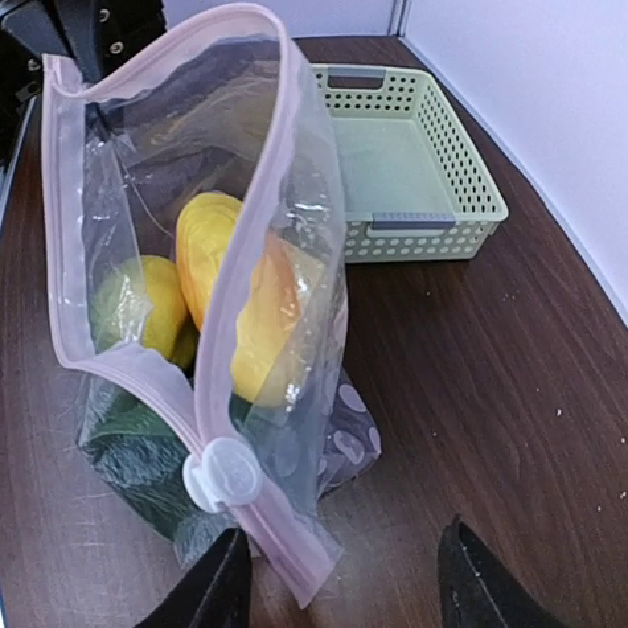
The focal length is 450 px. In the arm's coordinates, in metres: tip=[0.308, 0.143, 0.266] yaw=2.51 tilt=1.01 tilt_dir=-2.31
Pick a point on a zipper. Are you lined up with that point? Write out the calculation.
Zipper: at (54, 232)
Going straight down, the gripper lands at: (293, 564)
Error right in the picture: about -0.107 m
Error up in the picture: about 0.100 m
Picture right, in the arm's axes = (cos(yaw), sin(yaw)) = (cos(2.51), sin(2.51)) = (-0.807, 0.590)
Picture up, in the arm's axes = (-sin(yaw), cos(yaw)) = (-0.590, -0.807)
Move = error right * picture right + error up * picture up = -0.107 * (-0.807, 0.590) + 0.100 * (-0.590, -0.807) = (0.027, -0.144) m
New position = tip + move = (0.308, 0.143) + (0.027, -0.144) = (0.335, -0.001) m
Length of the move = sqrt(0.027^2 + (-0.144)^2) = 0.147 m
Lined up (within 0.02 m)? 0.147 >= 0.02, so no
